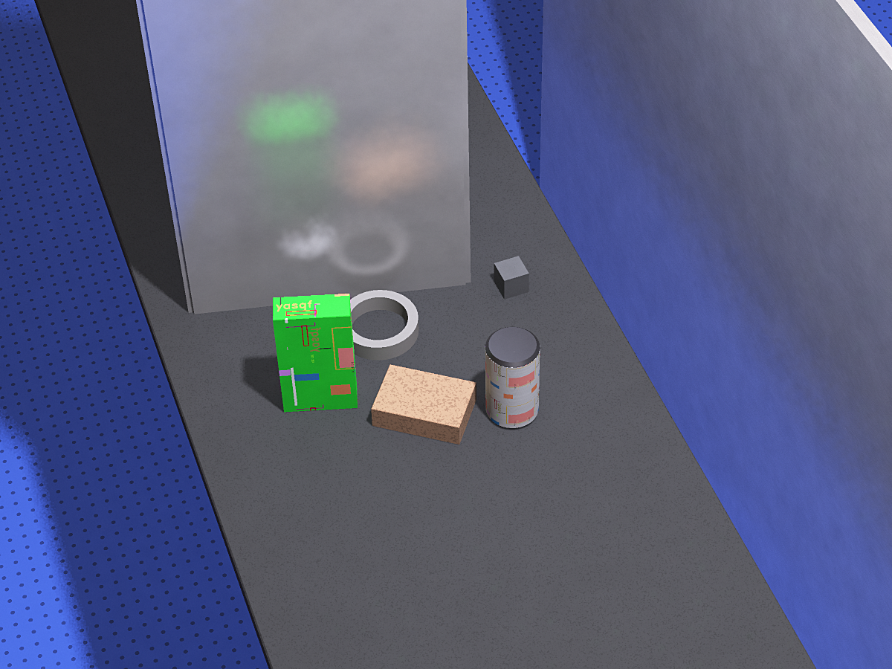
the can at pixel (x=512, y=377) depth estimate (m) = 2.38
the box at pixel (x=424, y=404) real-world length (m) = 0.12
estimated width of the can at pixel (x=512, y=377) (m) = 0.06
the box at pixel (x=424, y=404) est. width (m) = 0.08
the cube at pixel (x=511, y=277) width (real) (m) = 0.05
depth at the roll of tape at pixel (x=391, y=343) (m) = 2.52
